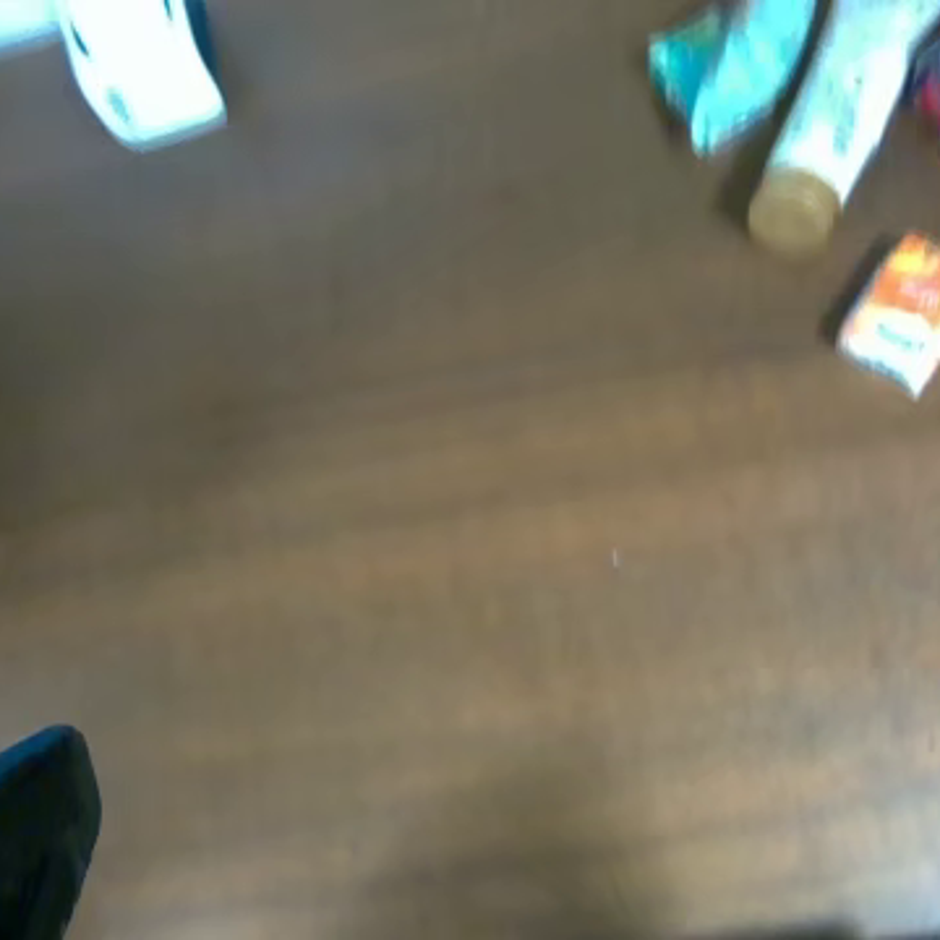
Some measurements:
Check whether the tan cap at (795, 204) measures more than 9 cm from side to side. No
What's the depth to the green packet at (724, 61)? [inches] 19.9 in
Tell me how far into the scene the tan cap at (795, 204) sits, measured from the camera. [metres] 0.489 m
